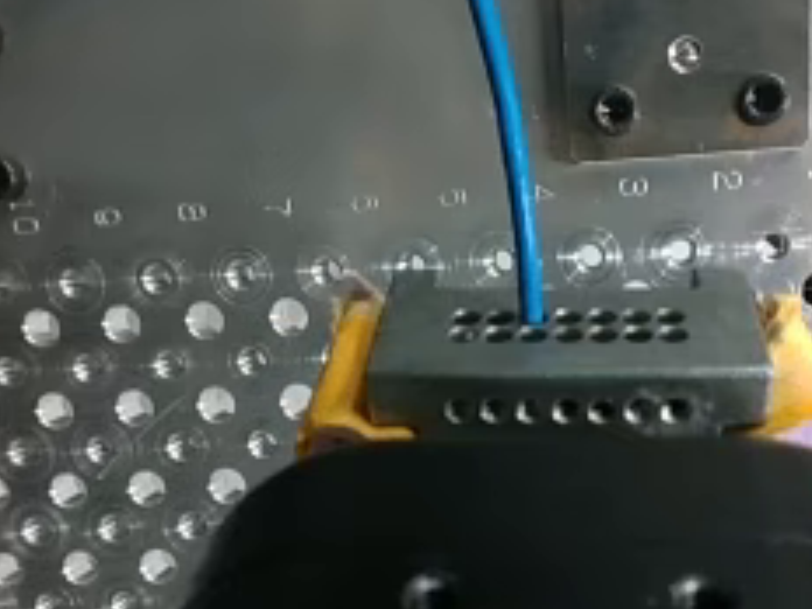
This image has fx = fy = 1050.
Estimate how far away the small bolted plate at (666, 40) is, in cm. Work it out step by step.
Actual span: about 5.0 cm
Edges: (565, 70), (810, 70)
Apparent span = 810 - 565 = 245 px
Depth = focal length * actual span / apparent span = 1050 * 5.0 / 245 = 21.4 cm
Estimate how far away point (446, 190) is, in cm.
23.3
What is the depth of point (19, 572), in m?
0.265
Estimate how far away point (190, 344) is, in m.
0.247
